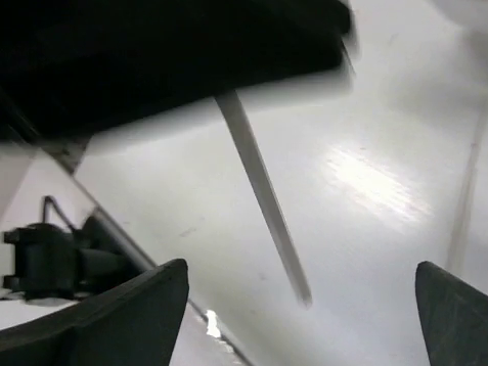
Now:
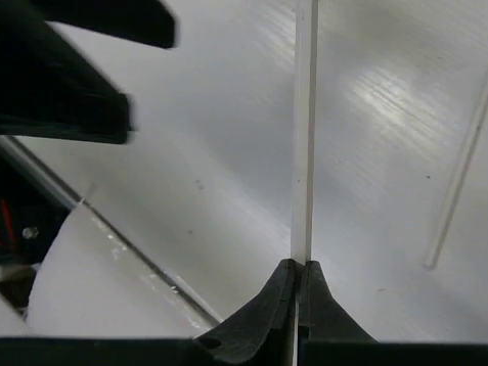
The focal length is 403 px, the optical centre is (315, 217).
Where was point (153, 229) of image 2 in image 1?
[227, 310]
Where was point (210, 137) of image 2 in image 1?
[271, 243]
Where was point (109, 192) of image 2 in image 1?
[198, 283]
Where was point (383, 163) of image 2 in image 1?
[390, 258]
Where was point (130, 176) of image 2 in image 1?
[214, 271]
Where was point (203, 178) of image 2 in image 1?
[265, 272]
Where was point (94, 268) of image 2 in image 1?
[181, 340]
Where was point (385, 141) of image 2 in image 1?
[391, 243]
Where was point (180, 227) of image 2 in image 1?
[247, 308]
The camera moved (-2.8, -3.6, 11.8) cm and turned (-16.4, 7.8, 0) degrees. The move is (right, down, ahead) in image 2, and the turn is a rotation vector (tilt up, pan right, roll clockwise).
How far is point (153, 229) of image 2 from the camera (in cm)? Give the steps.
In image 1: (227, 310)
Lens distortion: small
With the camera's turn undone = (227, 310) rotated by (16.4, -7.8, 0) degrees = (170, 194)
Parallax in y = 194 - 229 = -35 px
Pixels from centre = 194 - 217 = -23 px
Depth = (focal length * move down - pixels from centre * move ahead) / parallax = (403 * (-3.6) - (-23) * 11.8) / (-35) = (-1450.8 - (-271.4)) / (-35) = -1179.4 / (-35) = 33.7 cm
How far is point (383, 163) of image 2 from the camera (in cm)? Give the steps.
In image 1: (390, 258)
Lens distortion: small
With the camera's turn undone = (390, 258) rotated by (16.4, -7.8, 0) degrees = (334, 142)
Parallax in x = 334 - 383 = -49 px
Pixels from centre = 334 - 315 = 19 px
Depth = (focal length * move right - pixels from centre * move ahead) / parallax = (403 * (-2.8) - 19 * 11.8) / (-49) = (-1128.4 - 224.2) / (-49) = -1352.6 / (-49) = 27.6 cm
